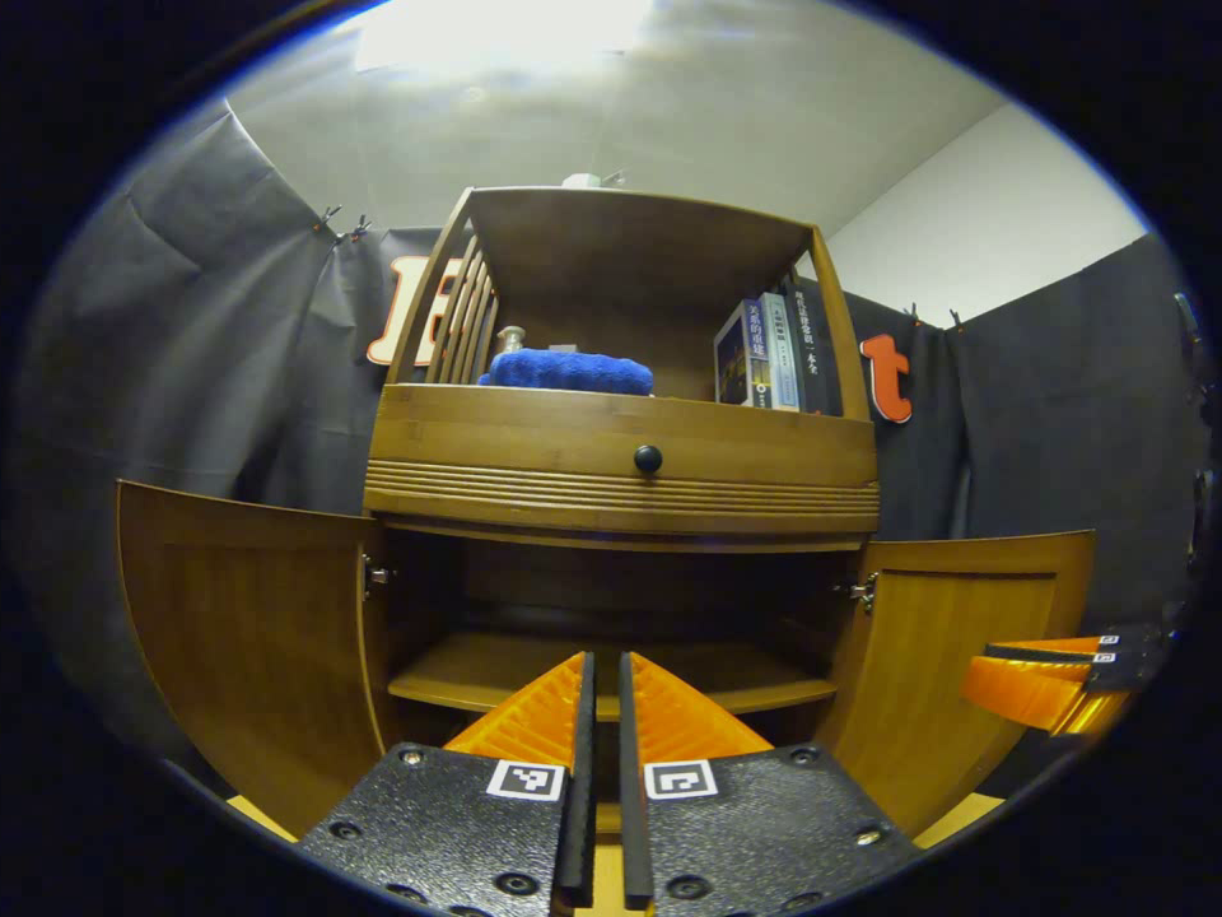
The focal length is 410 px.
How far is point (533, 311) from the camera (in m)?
0.792
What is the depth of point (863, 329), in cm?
90.5
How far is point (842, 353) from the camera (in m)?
0.452
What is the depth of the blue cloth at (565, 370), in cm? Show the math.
Actual size ≈ 17.6 cm
Edge pixels: (490, 365), (653, 376)
Apparent size = sqrt((653 - 490)^2 + (376 - 365)^2) = 163 px
Distance from the camera = focal length * actual size / apparent size = 410 * 17.6 / 163 = 44.3 cm
